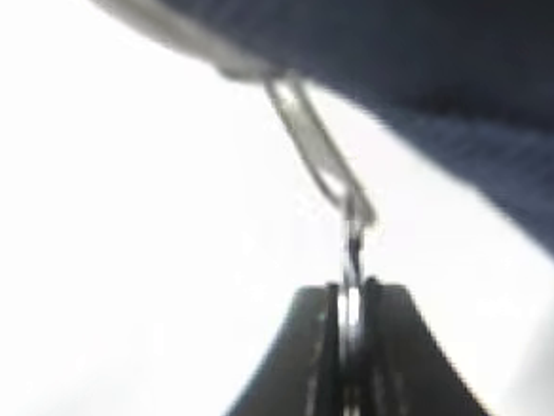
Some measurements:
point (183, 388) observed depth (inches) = 8.4
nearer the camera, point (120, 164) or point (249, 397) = point (249, 397)
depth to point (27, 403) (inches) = 9.3
